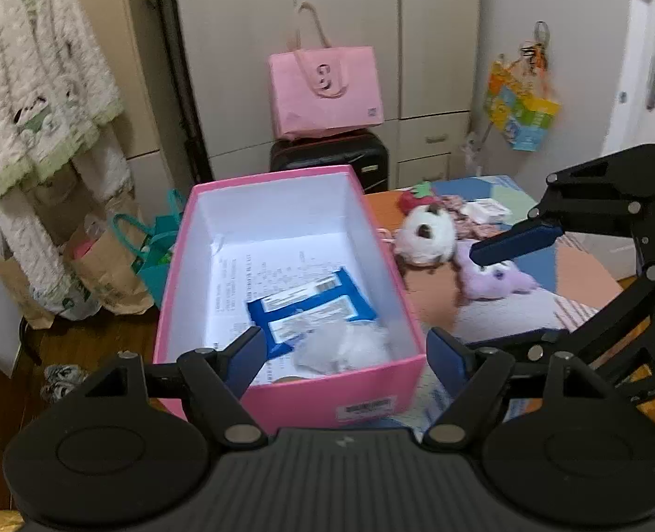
**Is distance camera to the spot at pixel [506, 217] smaller than 1000 millimetres? Write 1 for yes and 0 for no.**
1

**The spot at pixel [114, 122] is how far from the camera?**
953 millimetres.

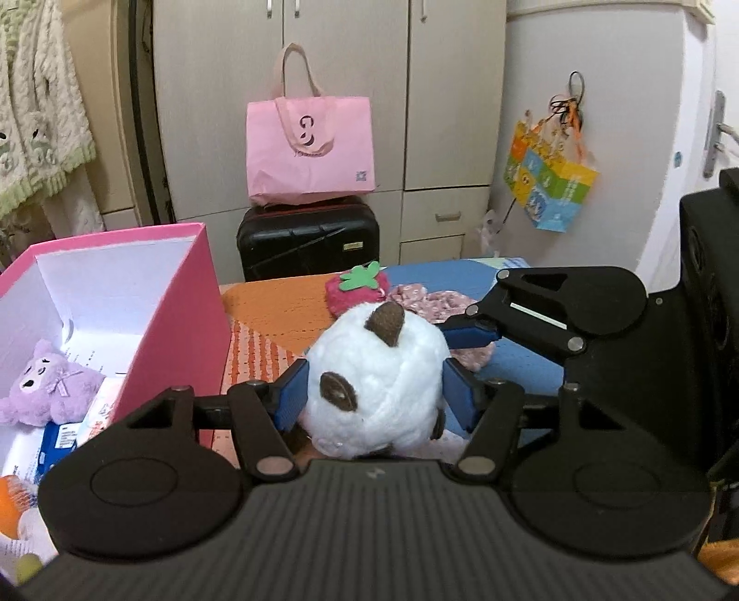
**Is distance camera to the spot at pixel [643, 155] smaller than 900 millimetres? Write 1 for yes and 0 for no.**
1

**The spot at pixel [413, 172] is how far from the camera?**
1023 millimetres.

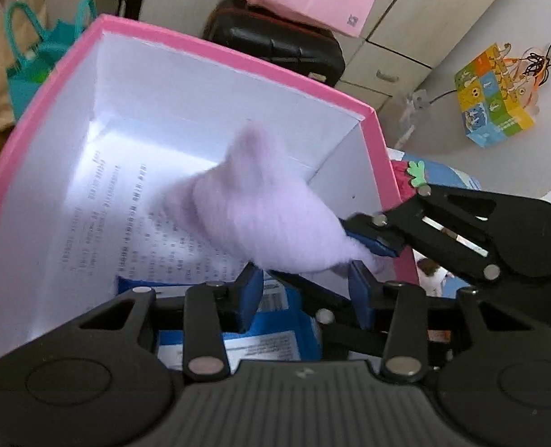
**Is distance camera to the spot at pixel [415, 134] smaller than 800 millimetres? Write 1 for yes and 0 for no.**
0

**The spot at pixel [503, 428] is how far from the camera?**
40 millimetres.

